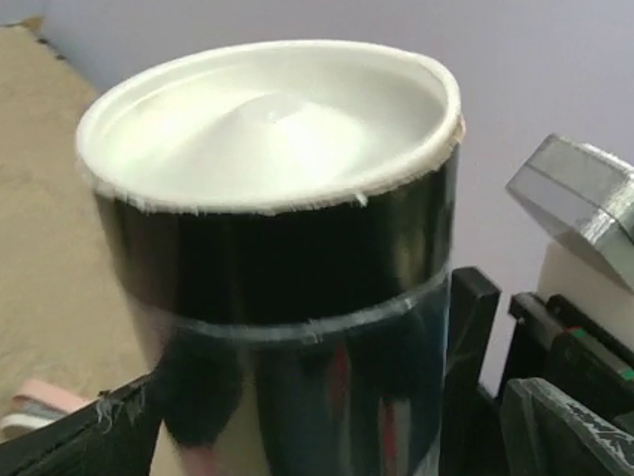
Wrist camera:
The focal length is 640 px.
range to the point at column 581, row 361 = 19.7cm
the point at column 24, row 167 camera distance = 64.0cm
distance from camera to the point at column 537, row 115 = 62.6cm
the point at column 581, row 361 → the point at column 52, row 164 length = 58.8cm
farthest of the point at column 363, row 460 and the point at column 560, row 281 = the point at column 560, row 281
